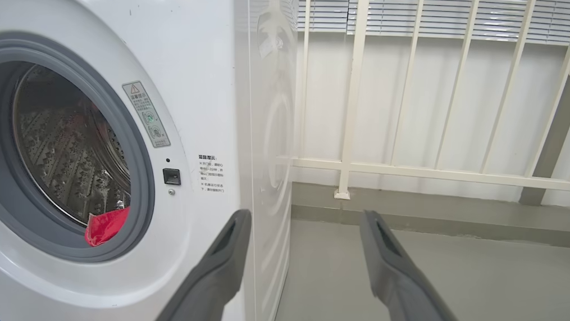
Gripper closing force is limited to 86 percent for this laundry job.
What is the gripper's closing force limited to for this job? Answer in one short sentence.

The closing force is limited to 86 percent.

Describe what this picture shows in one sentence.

A gripper's two dark fingers point toward an open front-loading washing machine with a red cloth at the drum's opening, beside a cream-white railing and a grey floor.

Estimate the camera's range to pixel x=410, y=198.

125.1 cm

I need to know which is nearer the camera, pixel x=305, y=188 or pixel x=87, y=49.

pixel x=87, y=49

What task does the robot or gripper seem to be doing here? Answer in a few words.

Loading or unloading laundry

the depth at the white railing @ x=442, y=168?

115.6 cm

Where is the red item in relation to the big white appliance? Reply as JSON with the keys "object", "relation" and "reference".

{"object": "red cloth", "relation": "in", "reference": "washing machine"}

